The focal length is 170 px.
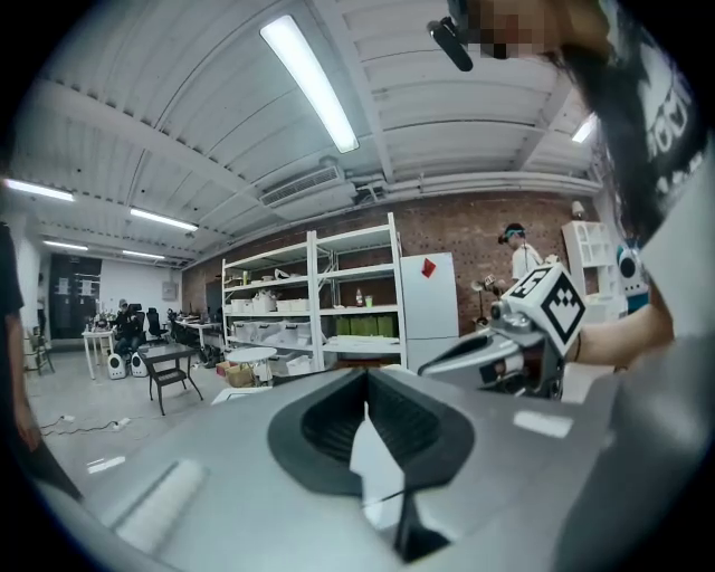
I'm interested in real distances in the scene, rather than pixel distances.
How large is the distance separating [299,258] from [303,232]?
536 mm

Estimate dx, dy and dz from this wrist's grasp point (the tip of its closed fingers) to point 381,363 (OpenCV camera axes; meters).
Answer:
(0.242, 0.904, 1.850)

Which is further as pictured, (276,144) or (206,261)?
(206,261)

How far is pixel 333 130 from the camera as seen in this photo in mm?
1106

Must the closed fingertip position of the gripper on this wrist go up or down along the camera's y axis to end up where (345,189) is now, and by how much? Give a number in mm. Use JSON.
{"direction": "up", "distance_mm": 1358}

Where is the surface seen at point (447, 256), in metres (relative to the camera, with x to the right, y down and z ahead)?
(0.874, -0.301, 1.592)

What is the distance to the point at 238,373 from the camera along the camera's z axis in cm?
195.1

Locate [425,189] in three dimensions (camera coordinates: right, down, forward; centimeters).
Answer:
(86.0, -130.5, 201.7)

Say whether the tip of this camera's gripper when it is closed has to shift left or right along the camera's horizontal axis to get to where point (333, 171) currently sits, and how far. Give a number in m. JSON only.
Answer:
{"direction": "left", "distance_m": 0.348}

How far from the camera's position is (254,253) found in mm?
3281

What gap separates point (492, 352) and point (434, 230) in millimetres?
2440

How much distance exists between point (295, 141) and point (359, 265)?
1.825 meters

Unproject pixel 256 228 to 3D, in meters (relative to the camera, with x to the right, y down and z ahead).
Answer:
(-2.456, -1.352, 3.481)

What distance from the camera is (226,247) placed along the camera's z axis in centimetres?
351.4

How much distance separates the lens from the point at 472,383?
0.474ft

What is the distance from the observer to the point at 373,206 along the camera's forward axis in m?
2.473

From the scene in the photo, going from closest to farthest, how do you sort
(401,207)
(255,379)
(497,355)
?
(497,355)
(255,379)
(401,207)

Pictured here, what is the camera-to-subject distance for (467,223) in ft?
6.882

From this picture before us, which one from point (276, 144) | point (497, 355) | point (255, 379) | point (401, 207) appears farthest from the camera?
point (401, 207)

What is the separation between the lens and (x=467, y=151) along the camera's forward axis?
5.530ft

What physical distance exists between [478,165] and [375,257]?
2.151m

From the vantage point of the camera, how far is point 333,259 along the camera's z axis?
2.542m

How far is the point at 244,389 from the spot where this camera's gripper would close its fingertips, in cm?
76.6

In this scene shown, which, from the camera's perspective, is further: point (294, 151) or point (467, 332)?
point (467, 332)

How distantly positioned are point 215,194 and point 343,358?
3344 mm

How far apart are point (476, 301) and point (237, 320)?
4.020 m

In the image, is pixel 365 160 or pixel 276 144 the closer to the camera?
pixel 276 144
